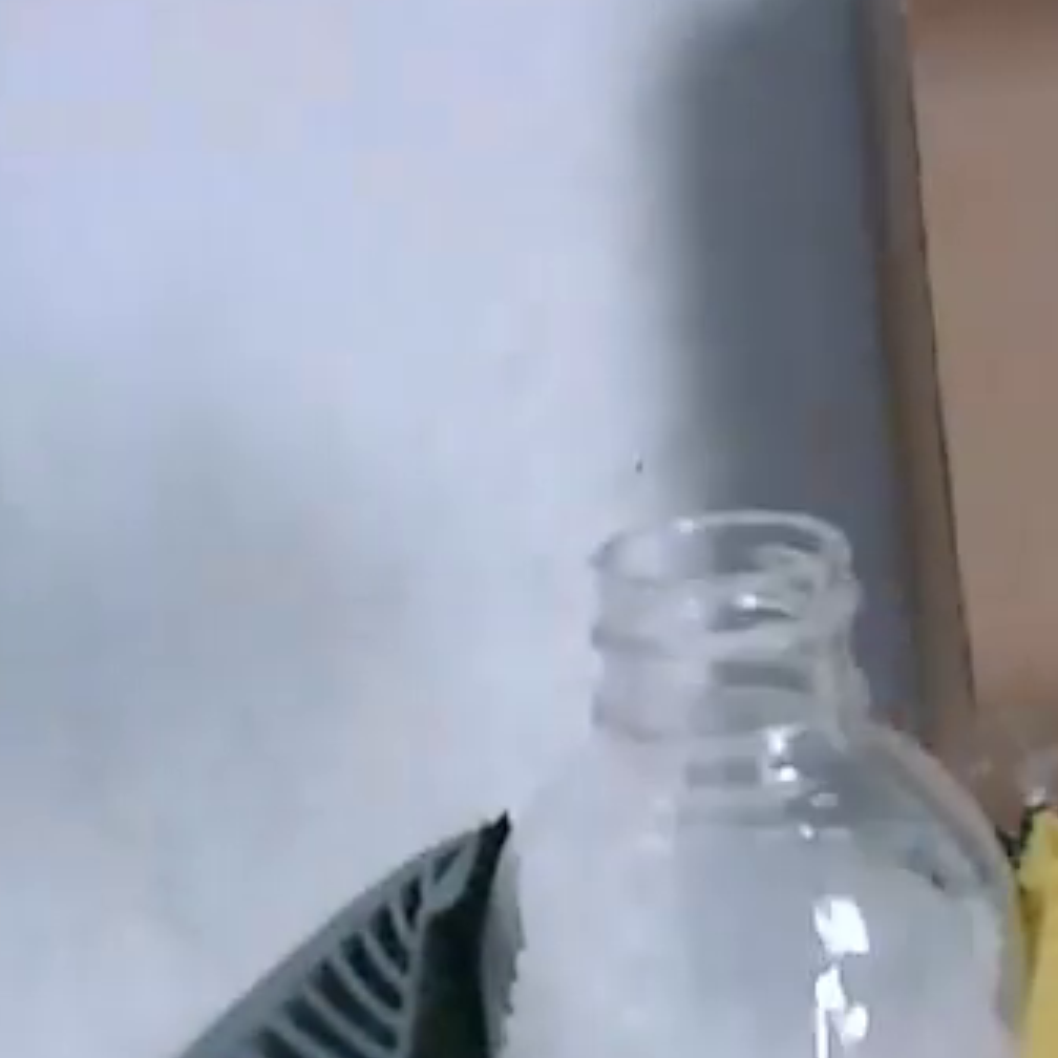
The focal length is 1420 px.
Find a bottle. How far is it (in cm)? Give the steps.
Pixel: (757, 902)
Edges: (502, 936), (1002, 936)
Size in the image = 1002 - 502 = 500 px
True size ~ 3.8 cm
Depth = focal length * true size / size in the image = 1420 * 3.8 / 500 = 10.8 cm
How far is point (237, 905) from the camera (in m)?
0.223
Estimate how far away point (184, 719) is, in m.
0.225
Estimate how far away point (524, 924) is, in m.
0.110
